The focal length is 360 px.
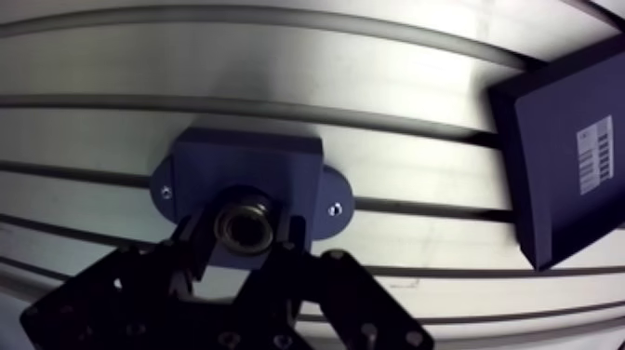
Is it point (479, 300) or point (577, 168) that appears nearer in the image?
point (577, 168)

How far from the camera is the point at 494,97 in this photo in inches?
6.76

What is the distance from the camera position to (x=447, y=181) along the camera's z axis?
0.666ft

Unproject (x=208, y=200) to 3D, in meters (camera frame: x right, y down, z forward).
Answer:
(-0.052, 0.008, 0.179)

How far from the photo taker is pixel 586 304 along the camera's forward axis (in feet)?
0.856

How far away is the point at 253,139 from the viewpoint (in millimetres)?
180

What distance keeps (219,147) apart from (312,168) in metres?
0.047

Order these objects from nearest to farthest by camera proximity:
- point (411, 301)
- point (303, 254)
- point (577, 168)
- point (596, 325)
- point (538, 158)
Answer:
point (303, 254) → point (538, 158) → point (577, 168) → point (411, 301) → point (596, 325)

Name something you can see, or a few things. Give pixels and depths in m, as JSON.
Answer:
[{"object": "white label", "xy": [592, 154], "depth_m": 0.186}]

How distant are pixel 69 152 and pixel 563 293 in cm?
40.8

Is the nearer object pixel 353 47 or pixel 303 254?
pixel 303 254

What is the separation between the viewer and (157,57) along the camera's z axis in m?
0.170

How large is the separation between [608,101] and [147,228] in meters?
0.321

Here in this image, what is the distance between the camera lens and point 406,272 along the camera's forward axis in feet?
0.780

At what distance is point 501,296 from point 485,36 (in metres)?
0.198

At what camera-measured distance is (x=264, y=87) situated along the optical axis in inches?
7.04

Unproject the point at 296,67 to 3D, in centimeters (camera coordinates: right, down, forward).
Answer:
(-0.6, -5.9, 17.5)

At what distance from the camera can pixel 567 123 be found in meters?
0.178
